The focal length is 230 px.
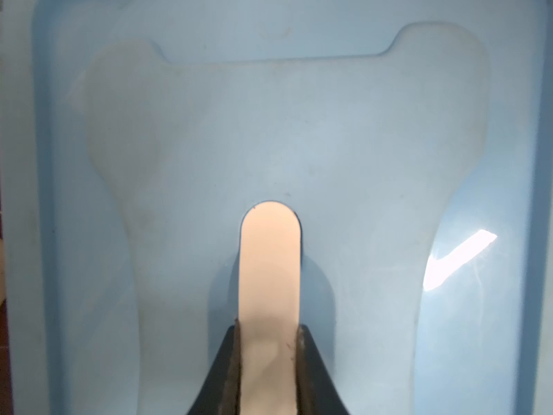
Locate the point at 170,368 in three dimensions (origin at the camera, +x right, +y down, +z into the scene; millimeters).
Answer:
(-48, 68, 104)

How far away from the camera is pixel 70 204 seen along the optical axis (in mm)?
104

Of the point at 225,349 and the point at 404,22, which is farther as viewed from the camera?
the point at 404,22

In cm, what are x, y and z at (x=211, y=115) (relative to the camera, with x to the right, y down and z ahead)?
(-2.8, -3.6, 9.8)

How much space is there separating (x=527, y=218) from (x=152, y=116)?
0.162 m

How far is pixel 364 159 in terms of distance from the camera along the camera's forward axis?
10.1cm

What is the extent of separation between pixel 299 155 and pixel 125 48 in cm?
8.9

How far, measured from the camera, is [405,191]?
0.329ft

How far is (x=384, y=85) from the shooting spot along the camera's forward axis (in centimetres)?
10.0

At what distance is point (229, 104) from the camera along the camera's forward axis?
0.319 ft

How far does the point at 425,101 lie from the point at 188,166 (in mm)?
103

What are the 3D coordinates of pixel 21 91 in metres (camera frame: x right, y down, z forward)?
(-0.113, -0.048, 0.100)

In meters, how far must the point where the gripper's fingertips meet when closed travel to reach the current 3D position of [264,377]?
0.013

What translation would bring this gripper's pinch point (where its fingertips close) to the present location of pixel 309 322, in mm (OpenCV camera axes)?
(17, -5, 5)

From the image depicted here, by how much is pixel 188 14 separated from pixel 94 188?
0.084 meters

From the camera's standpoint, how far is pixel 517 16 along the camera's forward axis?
0.319 feet

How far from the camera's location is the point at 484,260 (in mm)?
100

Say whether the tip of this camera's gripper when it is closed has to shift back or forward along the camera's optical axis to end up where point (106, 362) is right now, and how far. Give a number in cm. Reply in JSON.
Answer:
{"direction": "forward", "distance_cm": 1.8}

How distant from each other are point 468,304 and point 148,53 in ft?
0.565

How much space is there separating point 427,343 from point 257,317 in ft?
0.252

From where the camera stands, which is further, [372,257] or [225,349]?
[372,257]

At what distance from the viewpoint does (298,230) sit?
91mm

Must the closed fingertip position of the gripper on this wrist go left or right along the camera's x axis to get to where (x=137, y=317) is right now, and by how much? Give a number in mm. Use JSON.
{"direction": "left", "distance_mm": 61}

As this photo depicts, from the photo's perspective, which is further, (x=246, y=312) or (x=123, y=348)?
(x=123, y=348)

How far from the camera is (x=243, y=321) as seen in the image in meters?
0.088
